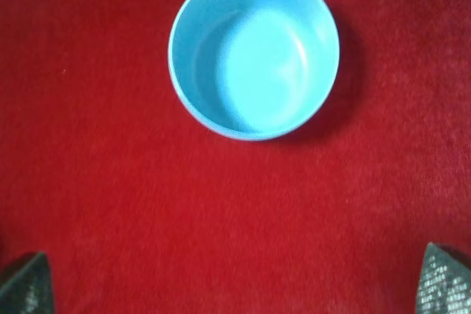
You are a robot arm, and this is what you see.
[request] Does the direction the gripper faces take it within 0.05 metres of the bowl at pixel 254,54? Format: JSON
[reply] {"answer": true}
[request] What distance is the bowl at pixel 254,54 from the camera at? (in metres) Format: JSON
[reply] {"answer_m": 0.376}
